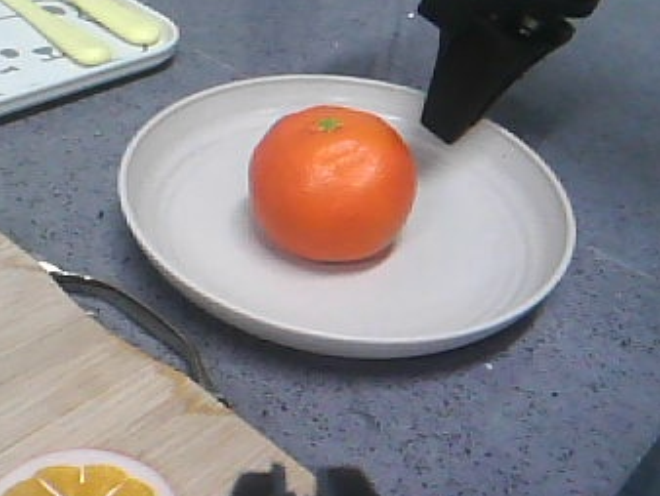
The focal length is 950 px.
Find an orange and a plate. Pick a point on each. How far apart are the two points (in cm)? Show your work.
Orange: pixel (332, 172), depth: about 38.6 cm
Plate: pixel (481, 250), depth: about 43.5 cm
Gap in the image plane: about 7.5 cm
Depth gap = 43.5 - 38.6 = 4.9 cm
Distance = sqrt(gap in the image plane^2 + depth gap^2) = sqrt(7.5^2 + 4.9^2) = 9.0 cm
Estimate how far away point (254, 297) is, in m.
0.40
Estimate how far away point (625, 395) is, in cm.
37.5
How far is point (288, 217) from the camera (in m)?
0.40
